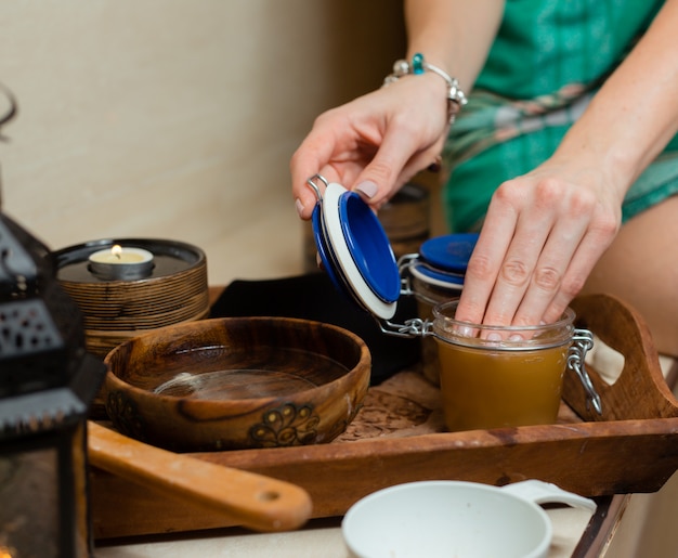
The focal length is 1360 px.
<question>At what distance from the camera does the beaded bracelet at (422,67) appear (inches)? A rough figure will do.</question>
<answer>approx. 41 in</answer>
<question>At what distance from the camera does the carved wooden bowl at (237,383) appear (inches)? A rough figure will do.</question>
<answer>approx. 31 in</answer>
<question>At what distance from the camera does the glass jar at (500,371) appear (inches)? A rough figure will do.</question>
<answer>approx. 32 in</answer>
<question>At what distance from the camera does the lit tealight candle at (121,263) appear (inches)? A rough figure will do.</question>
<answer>approx. 33 in</answer>
